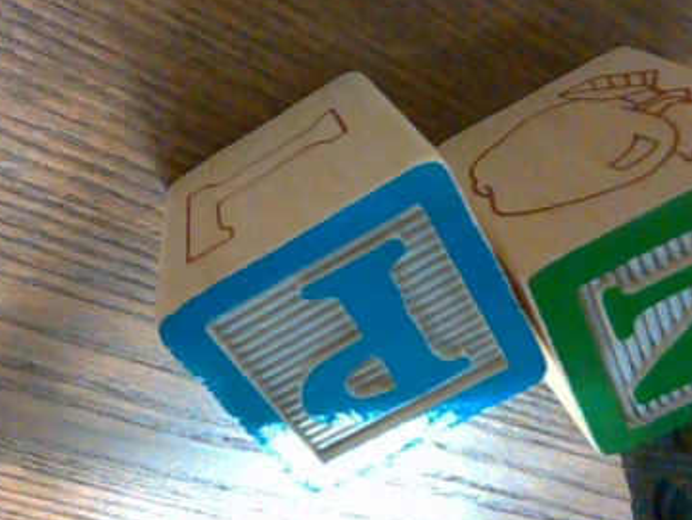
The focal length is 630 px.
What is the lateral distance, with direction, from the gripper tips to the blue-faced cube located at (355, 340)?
right: 0.8 cm
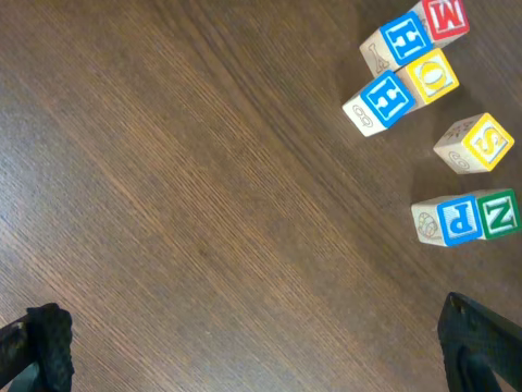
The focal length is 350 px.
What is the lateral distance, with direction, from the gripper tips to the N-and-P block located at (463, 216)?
right: 15.2 cm
